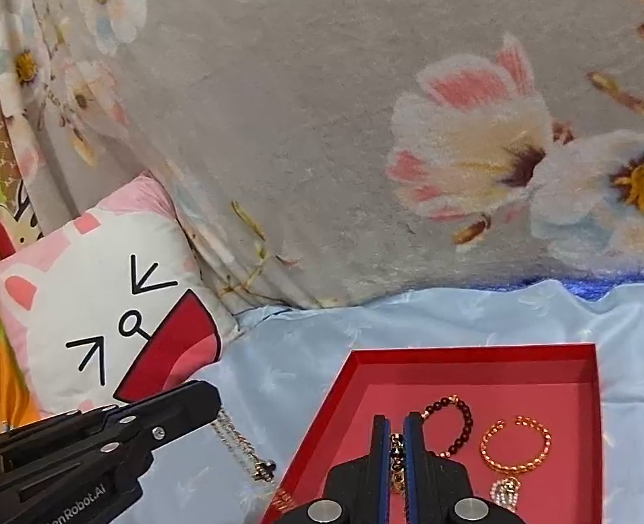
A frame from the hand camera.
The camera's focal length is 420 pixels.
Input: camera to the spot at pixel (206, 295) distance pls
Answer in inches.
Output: About 24.6 inches from the camera.
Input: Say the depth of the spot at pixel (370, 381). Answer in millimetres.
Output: About 427 millimetres.
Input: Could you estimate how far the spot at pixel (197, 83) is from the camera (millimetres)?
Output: I'd estimate 453 millimetres.
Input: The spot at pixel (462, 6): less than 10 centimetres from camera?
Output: no
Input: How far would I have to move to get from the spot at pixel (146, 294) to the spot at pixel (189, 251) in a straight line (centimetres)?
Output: It's about 12.0 centimetres.
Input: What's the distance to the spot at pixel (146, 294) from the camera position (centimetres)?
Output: Estimated at 56.0 centimetres.
